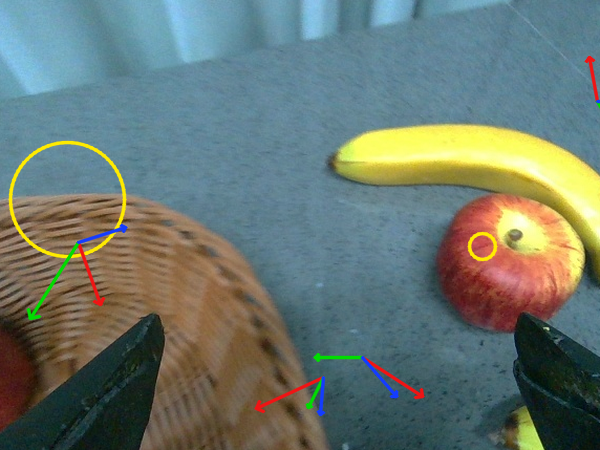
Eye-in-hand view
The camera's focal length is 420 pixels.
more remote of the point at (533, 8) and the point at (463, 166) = the point at (533, 8)
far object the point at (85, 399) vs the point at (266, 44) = the point at (266, 44)
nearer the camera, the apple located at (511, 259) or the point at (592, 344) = the apple located at (511, 259)
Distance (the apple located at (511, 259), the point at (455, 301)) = 39 mm
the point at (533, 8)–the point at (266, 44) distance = 278 mm
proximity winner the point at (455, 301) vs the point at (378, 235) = the point at (455, 301)
